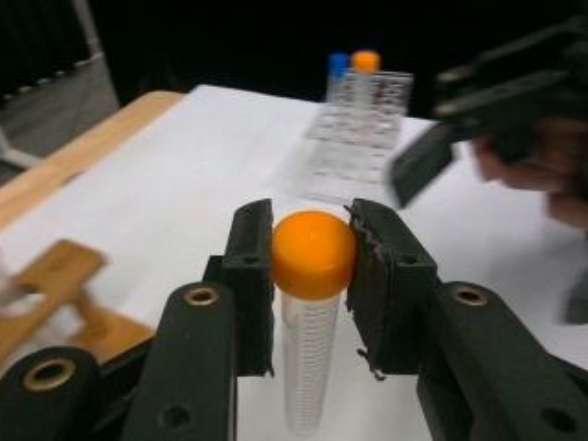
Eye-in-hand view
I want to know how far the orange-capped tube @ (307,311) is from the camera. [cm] 10.1 cm
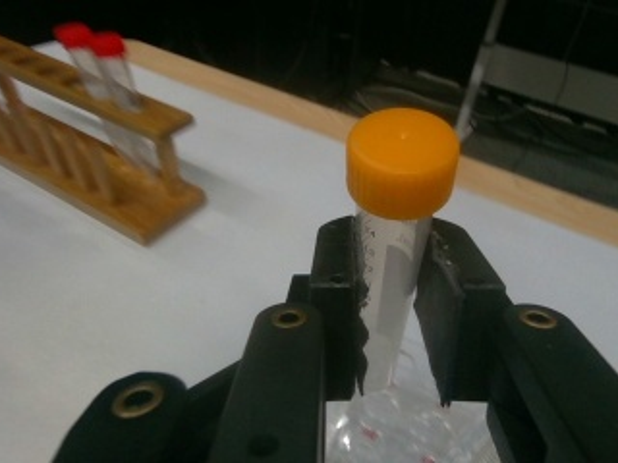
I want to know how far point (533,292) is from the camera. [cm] 31.6 cm
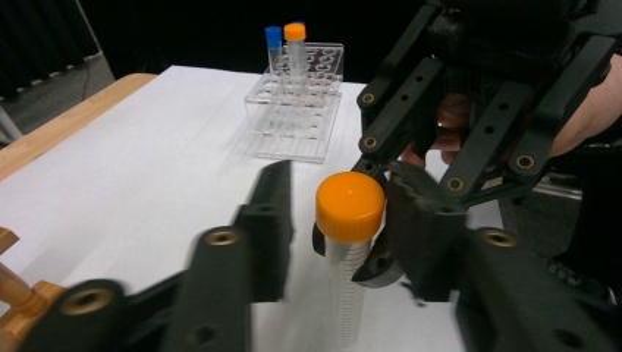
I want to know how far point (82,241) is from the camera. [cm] 27.6 cm
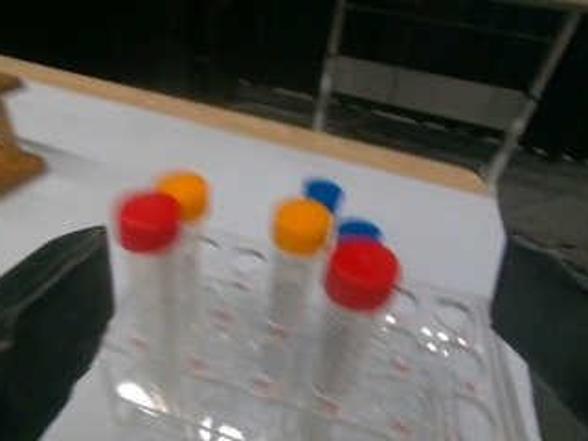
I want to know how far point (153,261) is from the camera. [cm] 12.4 cm
